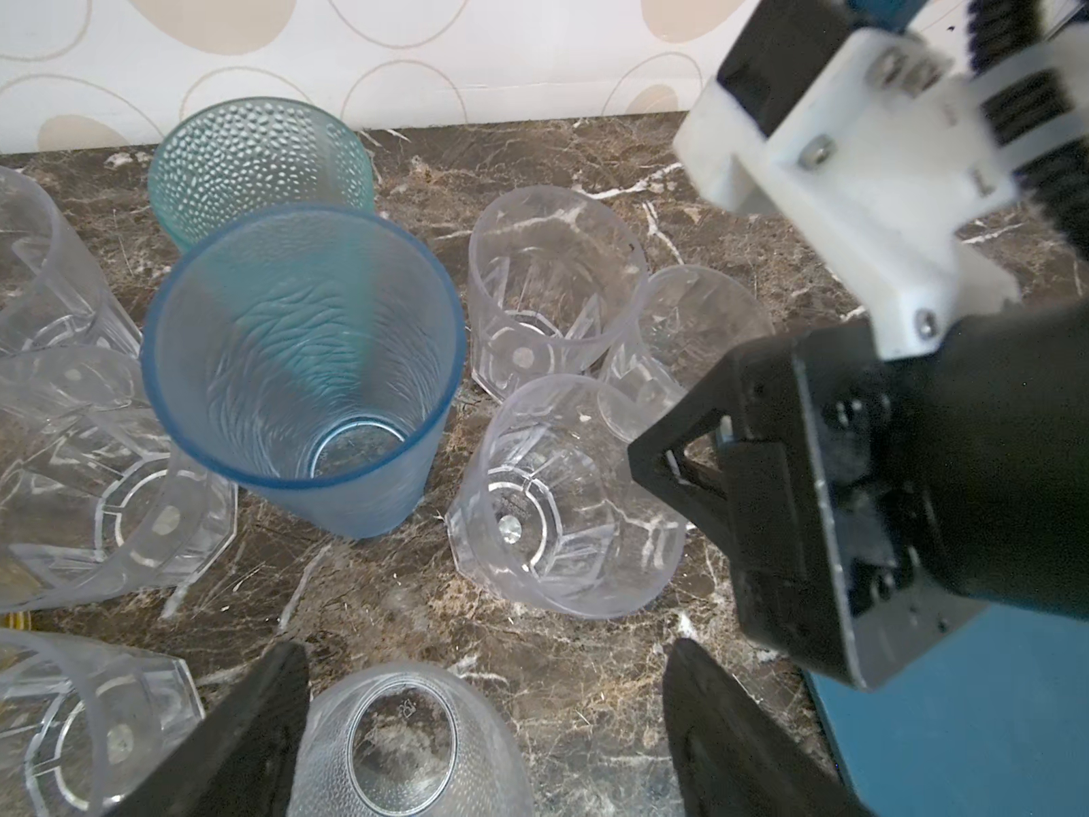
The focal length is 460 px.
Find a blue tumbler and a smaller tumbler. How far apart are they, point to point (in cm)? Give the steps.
Blue tumbler: pixel (304, 359), depth ≈ 19.6 cm
Smaller tumbler: pixel (258, 151), depth ≈ 20.0 cm
Difference across the image ≈ 8.8 cm
Depth difference = 20.0 - 19.6 = 0.4 cm
Distance = √(difference across the image² + depth difference²) = √(8.8² + 0.4²) = 8.8 cm
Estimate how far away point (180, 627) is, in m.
0.21
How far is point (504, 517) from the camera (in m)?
0.25
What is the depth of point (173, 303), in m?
0.12
